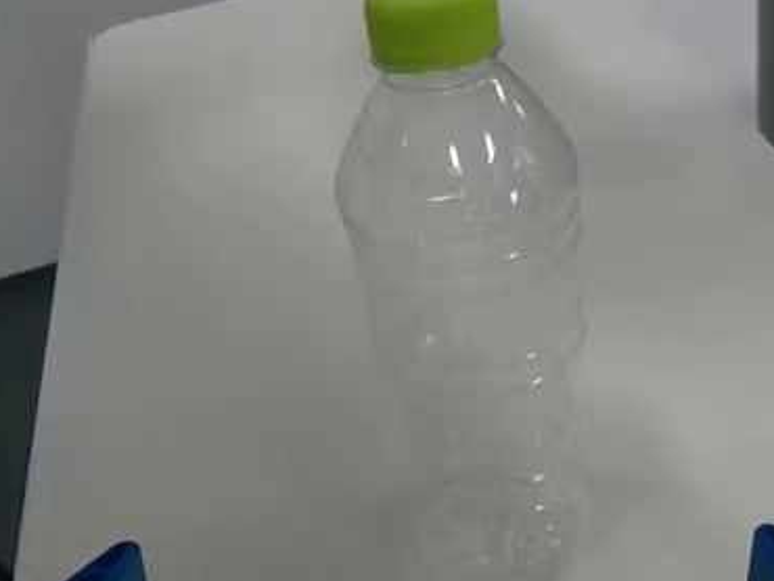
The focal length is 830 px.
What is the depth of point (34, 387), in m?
1.599
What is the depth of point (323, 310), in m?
0.437
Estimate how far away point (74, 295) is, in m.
0.474
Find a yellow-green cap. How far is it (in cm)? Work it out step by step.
Position in the image: (434, 21)
Opposite edges: (368, 29), (496, 13)
Span in pixels = √((496 − 368)² + (29 − 13)²) = 129 px
Actual span ≈ 2.9 cm
Distance = focal length × actual span ÷ span in pixels = 830 × 2.9 ÷ 129 = 18.7 cm
